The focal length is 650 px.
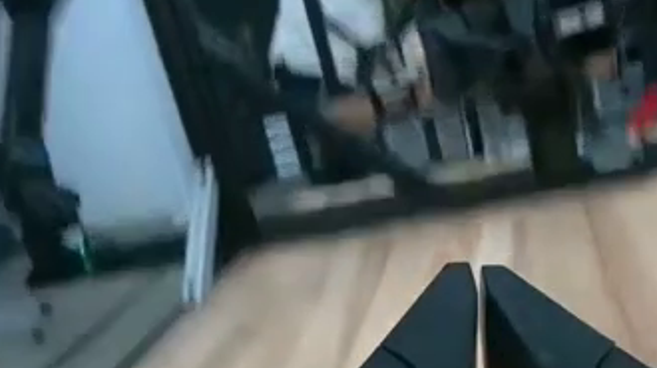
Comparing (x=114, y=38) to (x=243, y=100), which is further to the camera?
(x=114, y=38)

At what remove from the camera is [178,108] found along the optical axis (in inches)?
28.25

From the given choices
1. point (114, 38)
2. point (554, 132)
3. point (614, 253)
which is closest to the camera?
point (614, 253)

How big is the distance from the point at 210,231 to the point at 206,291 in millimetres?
72

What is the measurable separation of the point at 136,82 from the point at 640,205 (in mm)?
3489

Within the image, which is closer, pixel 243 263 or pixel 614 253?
pixel 614 253

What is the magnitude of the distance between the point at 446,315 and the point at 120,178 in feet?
12.995

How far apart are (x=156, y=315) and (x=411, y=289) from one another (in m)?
0.249

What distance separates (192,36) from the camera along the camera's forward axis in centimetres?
69.8

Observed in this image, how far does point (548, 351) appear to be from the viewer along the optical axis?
0.073 metres

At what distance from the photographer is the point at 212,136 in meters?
0.724

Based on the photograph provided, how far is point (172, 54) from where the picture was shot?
70.3 cm

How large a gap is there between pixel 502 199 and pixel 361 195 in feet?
0.526

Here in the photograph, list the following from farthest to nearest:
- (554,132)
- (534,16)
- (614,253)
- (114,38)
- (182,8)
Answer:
(114,38), (182,8), (554,132), (614,253), (534,16)

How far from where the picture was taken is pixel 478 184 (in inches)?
26.04

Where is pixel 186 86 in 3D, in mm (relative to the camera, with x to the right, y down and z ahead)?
(-145, -102, 709)

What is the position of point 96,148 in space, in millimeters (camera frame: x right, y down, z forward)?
(-1265, -201, 3842)

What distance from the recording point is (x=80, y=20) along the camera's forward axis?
3690 mm

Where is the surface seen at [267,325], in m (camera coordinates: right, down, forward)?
(-0.046, 0.113, 0.536)

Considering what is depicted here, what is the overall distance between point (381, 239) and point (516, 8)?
288mm

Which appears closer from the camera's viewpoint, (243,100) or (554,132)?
(554,132)

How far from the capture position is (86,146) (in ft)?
12.618

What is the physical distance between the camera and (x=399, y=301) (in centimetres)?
50.4
